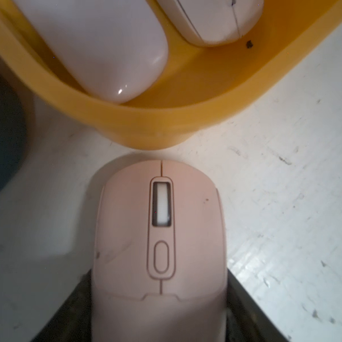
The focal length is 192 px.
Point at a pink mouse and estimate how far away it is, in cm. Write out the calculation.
Position in the image: (160, 237)
Edge pixels: (93, 250), (226, 250)
Size in the image = 226 - 93 = 133 px
Physical size ≈ 5.4 cm
Distance = focal length * physical size / size in the image = 192 * 5.4 / 133 = 7.8 cm
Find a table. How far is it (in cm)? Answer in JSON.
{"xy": [329, 177], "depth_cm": 11.9}
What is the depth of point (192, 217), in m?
0.081
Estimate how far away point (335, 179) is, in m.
0.119
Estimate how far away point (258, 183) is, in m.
0.115
